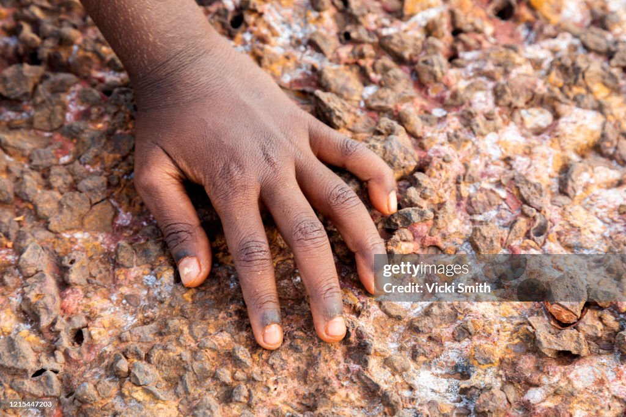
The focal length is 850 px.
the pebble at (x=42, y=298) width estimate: 20 mm
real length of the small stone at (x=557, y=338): 35 mm
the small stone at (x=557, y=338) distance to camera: 433 mm
